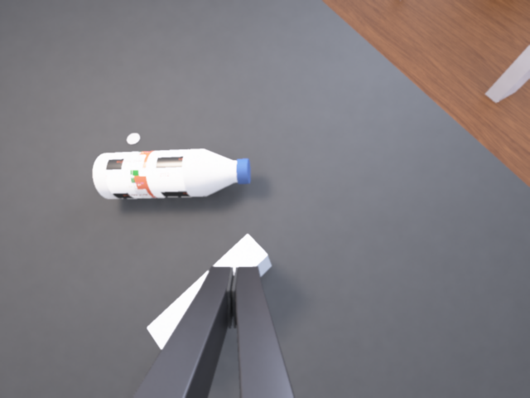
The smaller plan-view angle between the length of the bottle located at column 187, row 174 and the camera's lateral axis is 0 degrees.
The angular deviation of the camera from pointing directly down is 23 degrees.
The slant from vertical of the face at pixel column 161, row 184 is 37 degrees.
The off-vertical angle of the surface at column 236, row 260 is 90 degrees.
